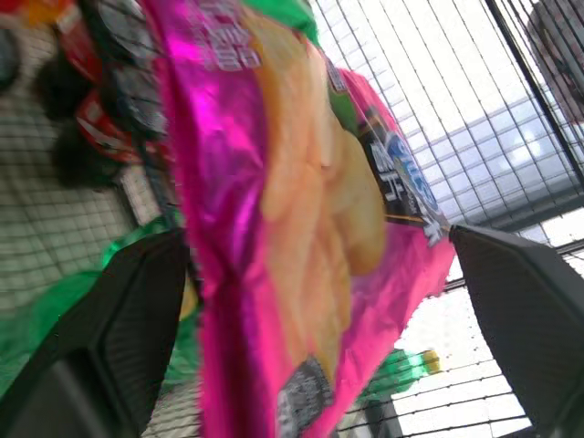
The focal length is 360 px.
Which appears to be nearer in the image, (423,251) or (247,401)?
(247,401)

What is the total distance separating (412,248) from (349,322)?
1.93 inches

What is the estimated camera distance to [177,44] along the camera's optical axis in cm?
7.9

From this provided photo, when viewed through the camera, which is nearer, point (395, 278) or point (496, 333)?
point (496, 333)

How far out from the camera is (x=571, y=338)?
0.062 m

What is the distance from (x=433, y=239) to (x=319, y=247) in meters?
0.078

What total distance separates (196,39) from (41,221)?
295 mm

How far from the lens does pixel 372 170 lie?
0.138m

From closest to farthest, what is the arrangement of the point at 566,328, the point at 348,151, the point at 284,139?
the point at 566,328 < the point at 284,139 < the point at 348,151

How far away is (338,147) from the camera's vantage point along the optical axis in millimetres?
116

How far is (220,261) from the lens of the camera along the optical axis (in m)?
0.074

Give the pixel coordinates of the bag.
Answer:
[292,209]

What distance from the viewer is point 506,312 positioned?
3.07 inches

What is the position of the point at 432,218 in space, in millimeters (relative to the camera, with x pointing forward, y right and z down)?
(159, 64, 0)

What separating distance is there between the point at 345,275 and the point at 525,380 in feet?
0.163

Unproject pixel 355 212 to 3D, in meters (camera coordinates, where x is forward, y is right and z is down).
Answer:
(0.116, 0.022, -0.002)

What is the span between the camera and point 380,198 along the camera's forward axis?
133 mm

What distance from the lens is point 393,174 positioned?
0.484 ft
